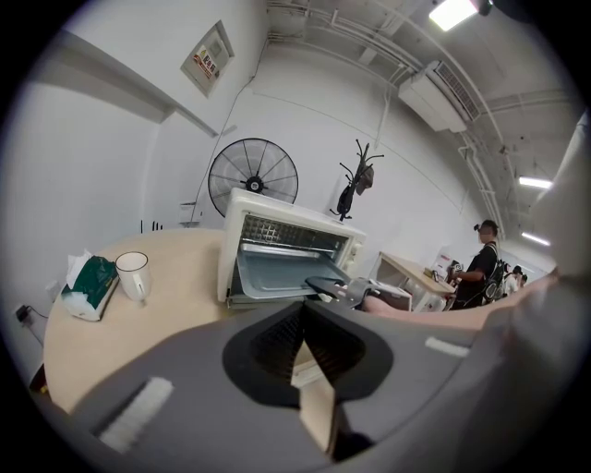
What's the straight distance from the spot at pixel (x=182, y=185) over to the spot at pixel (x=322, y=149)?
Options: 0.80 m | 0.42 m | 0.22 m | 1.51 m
1.51 m
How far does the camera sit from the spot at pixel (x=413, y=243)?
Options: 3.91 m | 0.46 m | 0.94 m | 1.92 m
1.92 m
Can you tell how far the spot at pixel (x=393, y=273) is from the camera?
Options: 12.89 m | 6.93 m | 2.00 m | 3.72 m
2.00 m
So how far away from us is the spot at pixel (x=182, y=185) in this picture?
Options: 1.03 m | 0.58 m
1.03 m
